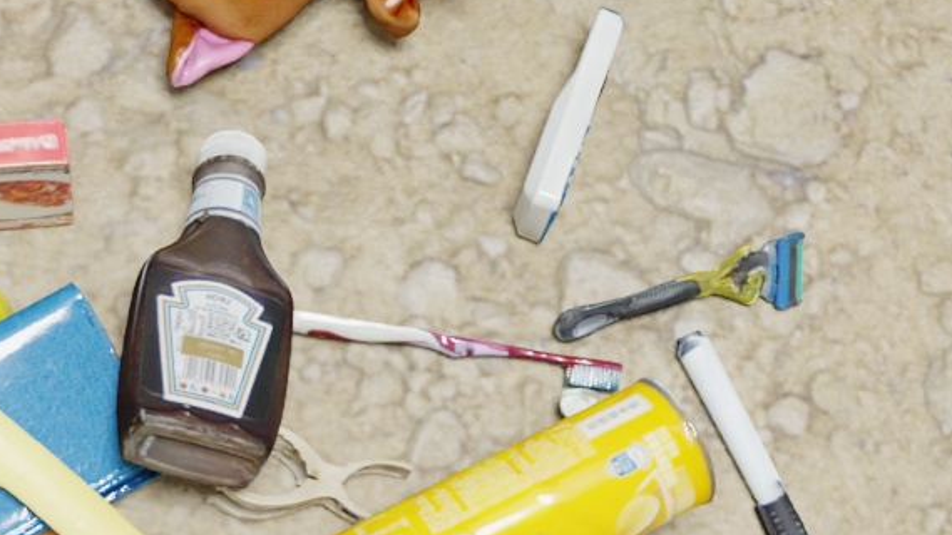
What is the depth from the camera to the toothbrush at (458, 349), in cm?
79.8
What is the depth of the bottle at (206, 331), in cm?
75.0
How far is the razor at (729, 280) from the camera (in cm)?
82.0
